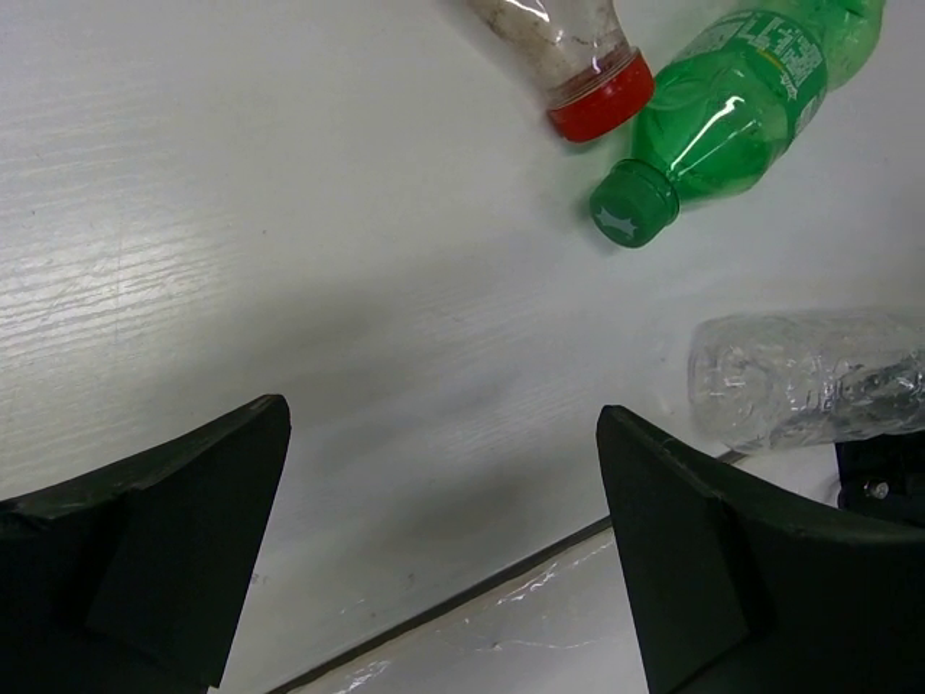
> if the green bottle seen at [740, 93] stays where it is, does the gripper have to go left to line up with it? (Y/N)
N
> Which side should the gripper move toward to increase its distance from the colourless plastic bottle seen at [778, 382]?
left
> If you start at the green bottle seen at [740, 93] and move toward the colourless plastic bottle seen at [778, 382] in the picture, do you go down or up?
down
